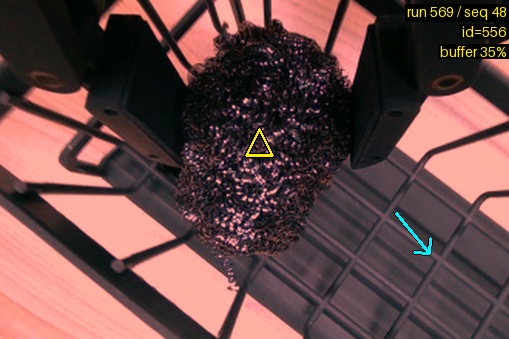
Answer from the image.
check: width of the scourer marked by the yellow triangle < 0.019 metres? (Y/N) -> N
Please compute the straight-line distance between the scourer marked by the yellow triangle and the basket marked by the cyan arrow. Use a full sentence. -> A string stretched from the scourer marked by the yellow triangle to the basket marked by the cyan arrow would measure 0.110 metres.
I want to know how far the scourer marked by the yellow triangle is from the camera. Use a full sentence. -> Seen from the camera, the scourer marked by the yellow triangle lies at a depth of 0.072 metres.
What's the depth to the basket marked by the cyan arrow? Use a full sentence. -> The scene depth at the basket marked by the cyan arrow is 0.147 metres.
